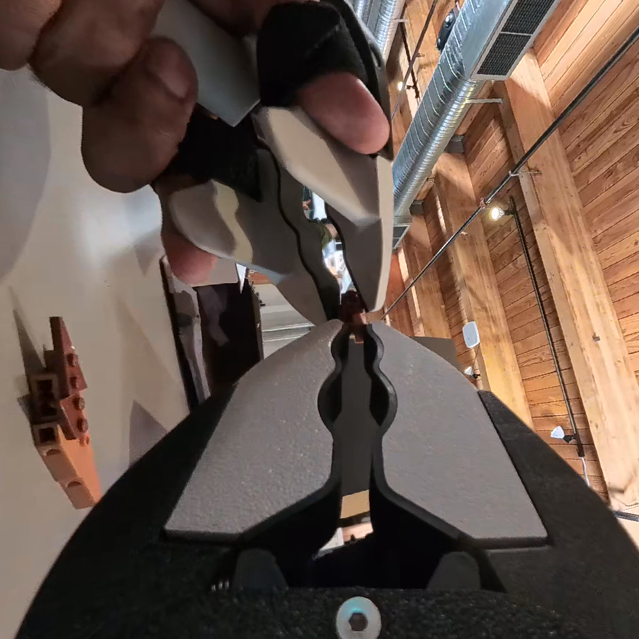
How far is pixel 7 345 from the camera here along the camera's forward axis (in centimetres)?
13.7

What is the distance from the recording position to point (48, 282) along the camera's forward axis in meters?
0.17

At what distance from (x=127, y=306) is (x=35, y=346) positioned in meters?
0.12

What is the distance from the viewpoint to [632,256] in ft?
8.20

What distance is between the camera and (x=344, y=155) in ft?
0.44

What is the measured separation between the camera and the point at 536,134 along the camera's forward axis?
3014 mm

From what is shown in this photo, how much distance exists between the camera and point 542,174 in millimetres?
2936

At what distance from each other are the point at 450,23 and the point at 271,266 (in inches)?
161.17

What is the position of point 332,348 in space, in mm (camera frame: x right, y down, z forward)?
(4, 9, 111)

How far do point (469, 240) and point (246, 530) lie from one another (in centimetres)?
450.9

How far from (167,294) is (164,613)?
1.217 ft

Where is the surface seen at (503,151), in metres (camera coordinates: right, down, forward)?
(1.811, -1.604, 3.767)

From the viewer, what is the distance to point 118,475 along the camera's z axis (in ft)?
0.68

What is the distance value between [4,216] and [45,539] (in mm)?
112

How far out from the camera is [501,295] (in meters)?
3.98

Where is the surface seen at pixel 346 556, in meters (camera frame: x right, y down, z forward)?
(0.006, 0.053, 0.082)

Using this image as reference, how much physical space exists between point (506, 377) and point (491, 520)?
4.13 m

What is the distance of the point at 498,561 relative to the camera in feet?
0.18
